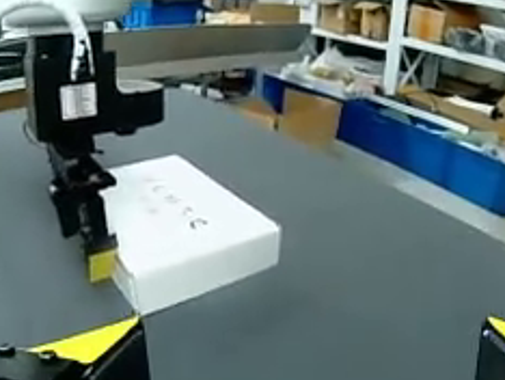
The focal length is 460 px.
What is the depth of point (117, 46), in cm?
180.7
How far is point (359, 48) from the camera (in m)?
3.74
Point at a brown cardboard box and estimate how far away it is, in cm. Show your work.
Location: (309, 117)
Endpoints: (284, 111), (337, 127)
Size in the image = sqrt((337 - 284)^2 + (127 - 111)^2) = 55 px
True size: about 29.3 cm
Distance from the camera = focal length * true size / size in the image = 460 * 29.3 / 55 = 245.1 cm
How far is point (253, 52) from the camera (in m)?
2.45
